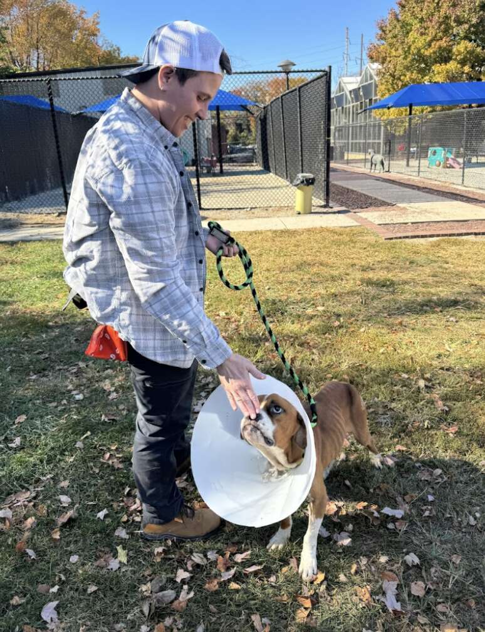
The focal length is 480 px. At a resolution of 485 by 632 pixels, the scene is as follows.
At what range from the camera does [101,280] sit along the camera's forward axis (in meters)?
1.82

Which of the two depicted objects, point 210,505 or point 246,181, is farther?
point 246,181

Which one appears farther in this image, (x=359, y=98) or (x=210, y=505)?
(x=359, y=98)

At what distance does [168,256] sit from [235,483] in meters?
1.35

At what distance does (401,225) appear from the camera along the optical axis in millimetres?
9273

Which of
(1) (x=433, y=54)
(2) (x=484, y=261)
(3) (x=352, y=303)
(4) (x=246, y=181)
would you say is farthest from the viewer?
(1) (x=433, y=54)

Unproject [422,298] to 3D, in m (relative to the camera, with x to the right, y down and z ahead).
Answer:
(2.02, -0.20, 5.39)

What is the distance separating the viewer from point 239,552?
239cm

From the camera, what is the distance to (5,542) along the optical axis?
2.44 metres

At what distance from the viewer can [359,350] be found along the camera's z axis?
4258 mm

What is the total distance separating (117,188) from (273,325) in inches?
134

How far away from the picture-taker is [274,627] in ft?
6.63

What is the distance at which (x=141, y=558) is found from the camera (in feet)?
7.72

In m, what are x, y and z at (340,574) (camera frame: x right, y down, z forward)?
(0.46, 1.20, 2.23)

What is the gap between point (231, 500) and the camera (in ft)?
7.58

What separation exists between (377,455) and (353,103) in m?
47.7

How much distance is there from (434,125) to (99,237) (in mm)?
21041

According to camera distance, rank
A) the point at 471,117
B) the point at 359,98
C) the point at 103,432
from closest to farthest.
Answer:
the point at 103,432 < the point at 471,117 < the point at 359,98

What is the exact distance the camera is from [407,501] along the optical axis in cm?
263

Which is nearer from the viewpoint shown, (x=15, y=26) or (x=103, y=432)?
(x=103, y=432)

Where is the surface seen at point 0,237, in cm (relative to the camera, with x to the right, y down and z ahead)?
(-470, -151, 934)

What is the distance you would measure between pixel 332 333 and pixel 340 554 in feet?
8.27

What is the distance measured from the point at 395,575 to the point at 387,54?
33630 millimetres
